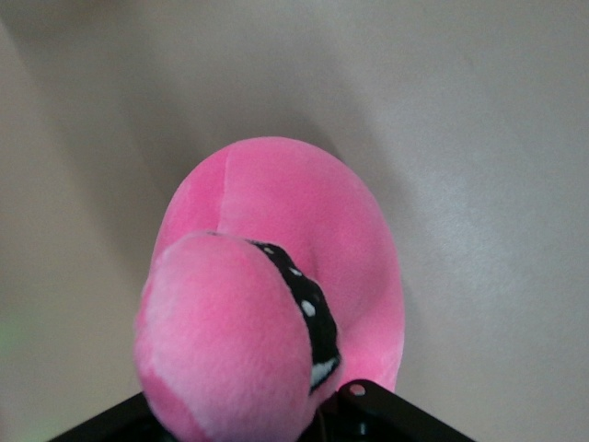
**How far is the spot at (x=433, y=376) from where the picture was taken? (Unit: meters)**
0.294 m.

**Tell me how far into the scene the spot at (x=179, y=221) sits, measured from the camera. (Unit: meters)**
0.166 m.

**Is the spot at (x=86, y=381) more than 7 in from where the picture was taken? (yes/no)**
Yes.

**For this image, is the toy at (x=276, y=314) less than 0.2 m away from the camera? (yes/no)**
Yes.

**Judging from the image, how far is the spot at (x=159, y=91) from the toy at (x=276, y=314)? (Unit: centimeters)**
29.4 cm.

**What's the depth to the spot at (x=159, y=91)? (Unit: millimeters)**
324 mm.

